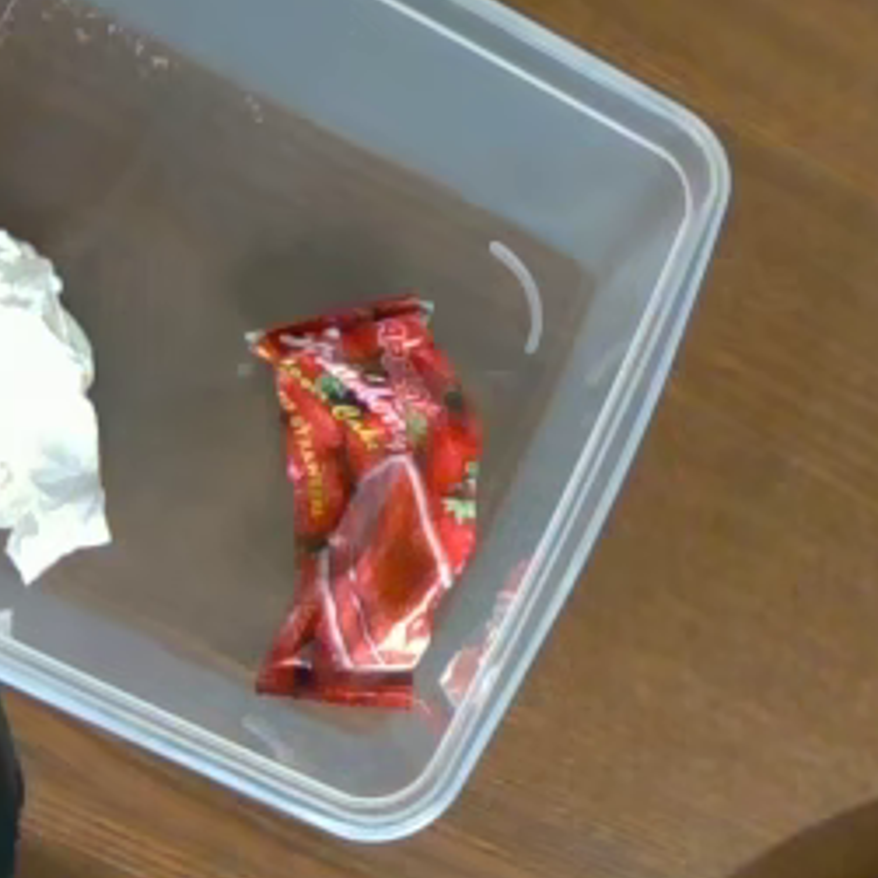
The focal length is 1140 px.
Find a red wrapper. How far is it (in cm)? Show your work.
Pixel: (383, 428)
Edge pixels: (369, 309), (369, 704)
Apparent size = 704 - 309 = 395 px
Actual size ≈ 10.9 cm
Distance = focal length * actual size / apparent size = 1140 * 10.9 / 395 = 31.5 cm
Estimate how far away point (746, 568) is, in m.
0.365
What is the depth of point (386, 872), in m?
0.320
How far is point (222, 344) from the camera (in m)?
0.347
